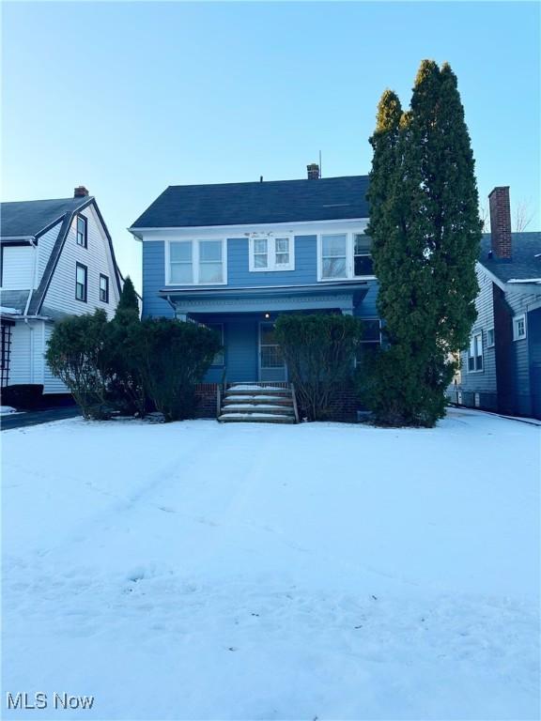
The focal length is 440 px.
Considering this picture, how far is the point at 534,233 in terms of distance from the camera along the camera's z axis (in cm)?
1745

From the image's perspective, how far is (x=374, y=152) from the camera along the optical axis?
417 inches

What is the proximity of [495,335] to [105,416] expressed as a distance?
42.5ft

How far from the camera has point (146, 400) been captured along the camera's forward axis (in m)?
11.0

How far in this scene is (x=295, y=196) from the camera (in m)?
16.0

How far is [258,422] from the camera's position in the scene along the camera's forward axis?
10.1m

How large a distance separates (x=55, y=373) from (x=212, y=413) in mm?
3846

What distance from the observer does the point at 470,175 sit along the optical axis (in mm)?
10023

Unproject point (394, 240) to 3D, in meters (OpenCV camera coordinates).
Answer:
(2.76, -2.66, 9.81)

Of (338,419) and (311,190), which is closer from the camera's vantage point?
(338,419)

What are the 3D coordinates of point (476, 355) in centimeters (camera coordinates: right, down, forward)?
(828, -21, 1775)

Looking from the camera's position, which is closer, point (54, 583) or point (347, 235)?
point (54, 583)

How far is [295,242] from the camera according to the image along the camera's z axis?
14.5 metres

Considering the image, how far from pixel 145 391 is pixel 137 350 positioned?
1302 millimetres

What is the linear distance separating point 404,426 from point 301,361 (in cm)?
268

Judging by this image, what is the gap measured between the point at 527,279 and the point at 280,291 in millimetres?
7193

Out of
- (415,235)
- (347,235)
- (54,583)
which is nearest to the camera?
(54,583)

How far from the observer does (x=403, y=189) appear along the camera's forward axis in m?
9.82

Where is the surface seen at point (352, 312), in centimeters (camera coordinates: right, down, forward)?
(231, -136, 1241)

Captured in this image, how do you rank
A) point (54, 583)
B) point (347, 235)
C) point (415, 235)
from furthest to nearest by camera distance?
point (347, 235)
point (415, 235)
point (54, 583)

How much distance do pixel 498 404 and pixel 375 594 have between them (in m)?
14.2

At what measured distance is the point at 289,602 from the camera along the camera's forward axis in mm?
2842

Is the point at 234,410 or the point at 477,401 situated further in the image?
the point at 477,401
